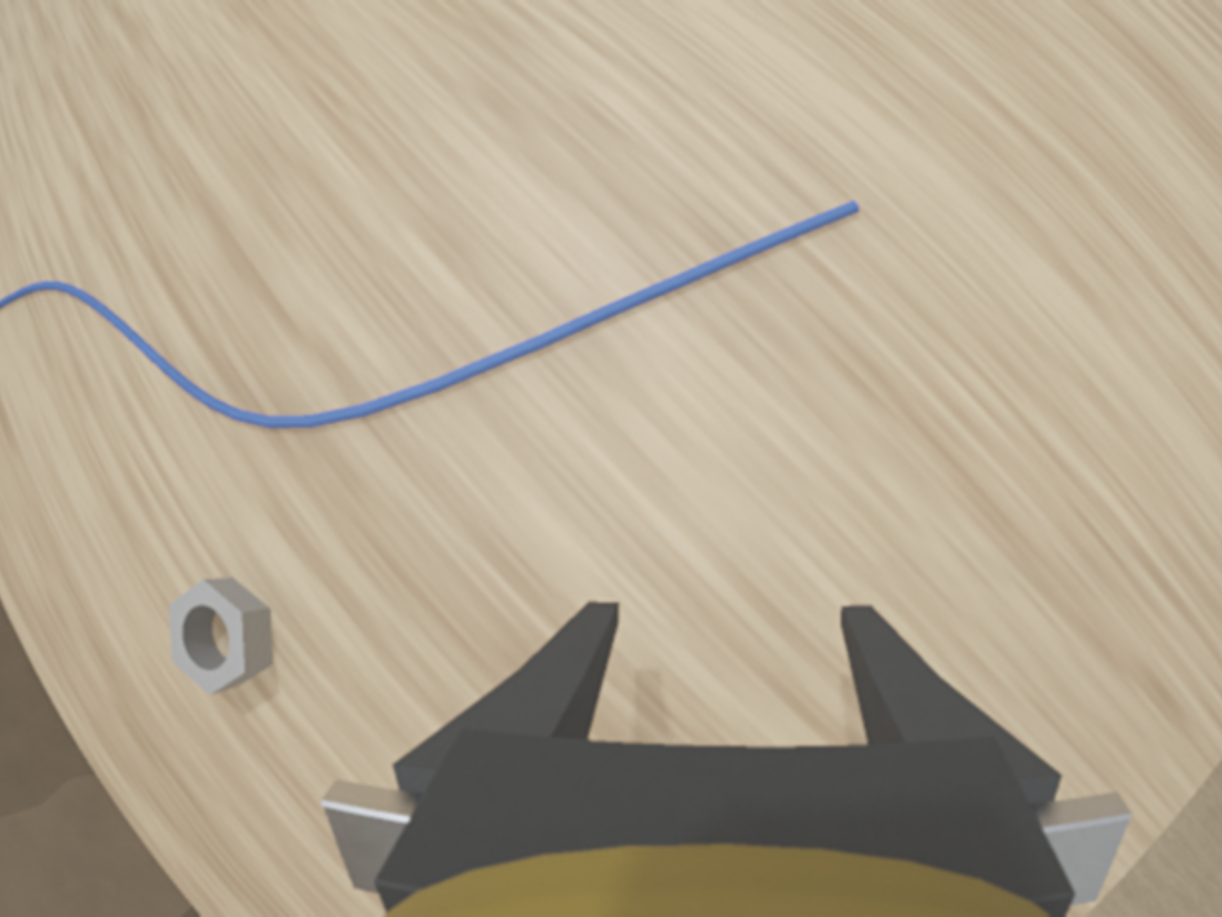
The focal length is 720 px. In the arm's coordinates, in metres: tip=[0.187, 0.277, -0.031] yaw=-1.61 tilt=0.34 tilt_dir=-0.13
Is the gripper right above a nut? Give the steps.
Nut: at (201, 640)
Spot straight below the gripper: (725, 597)
Error right in the picture: about -0.172 m
Error up in the picture: about -0.025 m
Picture right, in the arm's axes = (cos(yaw), sin(yaw)) = (cos(-1.61), sin(-1.61)) = (-0.039, -0.999)
Picture up, in the arm's axes = (-sin(yaw), cos(yaw)) = (0.999, -0.039)
Move = error right * picture right + error up * picture up = -0.172 * (-0.039, -0.999) + (-0.025) * (0.999, -0.039) = (-0.018, 0.173) m
New position = tip + move = (0.187, 0.277) + (-0.018, 0.173) = (0.169, 0.450) m
Distance to move = sqrt((-0.018)^2 + 0.173^2) = 0.174 m
Lined up (within 0.02 m)? 0.174 >= 0.02, so no
